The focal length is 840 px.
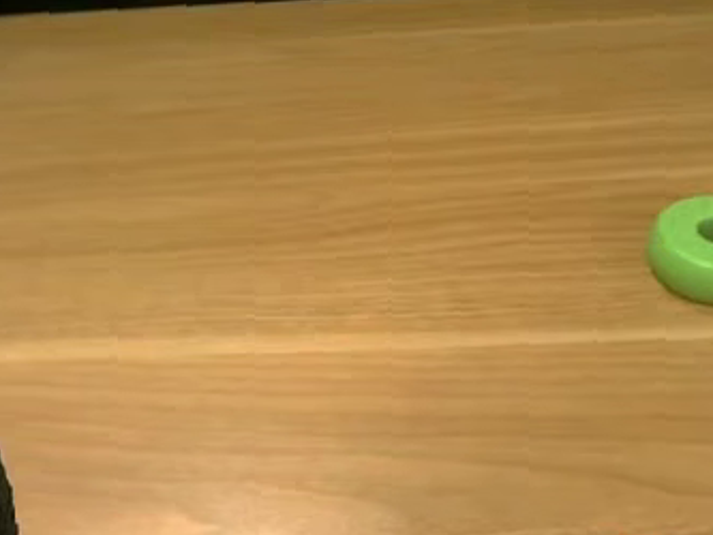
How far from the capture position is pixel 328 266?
36.0cm

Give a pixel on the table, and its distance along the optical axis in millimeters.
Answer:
(243, 187), 415 millimeters

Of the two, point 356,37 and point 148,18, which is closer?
point 356,37

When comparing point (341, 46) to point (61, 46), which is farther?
point (61, 46)

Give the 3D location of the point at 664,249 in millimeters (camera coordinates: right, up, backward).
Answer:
(121, 7, -323)

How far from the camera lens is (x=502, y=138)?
42.9cm

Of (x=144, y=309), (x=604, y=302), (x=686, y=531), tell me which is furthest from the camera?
(x=144, y=309)

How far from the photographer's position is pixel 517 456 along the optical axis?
0.900ft

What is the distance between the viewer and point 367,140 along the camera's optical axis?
44.0 centimetres

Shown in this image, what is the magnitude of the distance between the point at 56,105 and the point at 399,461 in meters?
0.337

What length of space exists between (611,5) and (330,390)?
377mm

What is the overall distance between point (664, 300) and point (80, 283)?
0.243 metres

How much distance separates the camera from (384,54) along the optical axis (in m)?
0.518

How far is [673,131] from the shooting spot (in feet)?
1.371

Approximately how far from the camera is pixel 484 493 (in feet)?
0.869

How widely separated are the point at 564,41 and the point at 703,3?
0.113m

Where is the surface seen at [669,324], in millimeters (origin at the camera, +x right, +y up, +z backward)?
(118, -21, -313)

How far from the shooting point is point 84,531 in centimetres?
27.0
